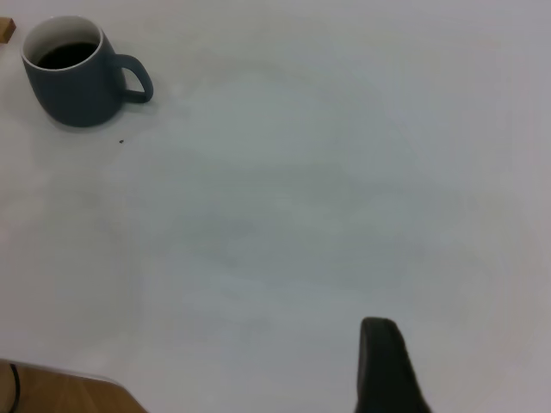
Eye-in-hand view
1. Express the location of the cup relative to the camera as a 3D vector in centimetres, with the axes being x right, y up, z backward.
(-19.2, 13.0, -53.9)
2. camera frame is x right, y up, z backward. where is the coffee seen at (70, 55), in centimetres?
(-22.3, 17.4, -58.9)
